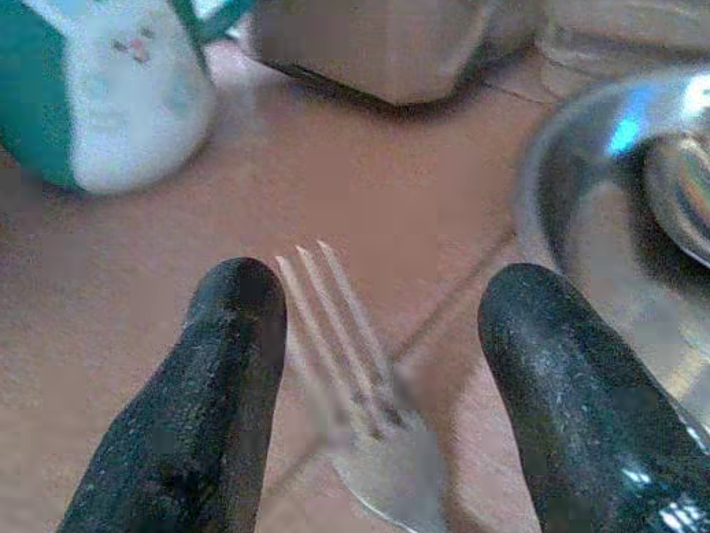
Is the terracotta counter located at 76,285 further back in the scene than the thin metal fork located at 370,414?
Yes

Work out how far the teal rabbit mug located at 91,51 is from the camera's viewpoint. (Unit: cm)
15.0 cm

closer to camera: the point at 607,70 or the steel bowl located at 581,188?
The steel bowl located at 581,188

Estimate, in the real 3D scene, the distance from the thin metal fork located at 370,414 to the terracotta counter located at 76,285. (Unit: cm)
10.1 cm

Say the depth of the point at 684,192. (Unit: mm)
156 mm

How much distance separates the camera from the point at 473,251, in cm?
16.5 cm

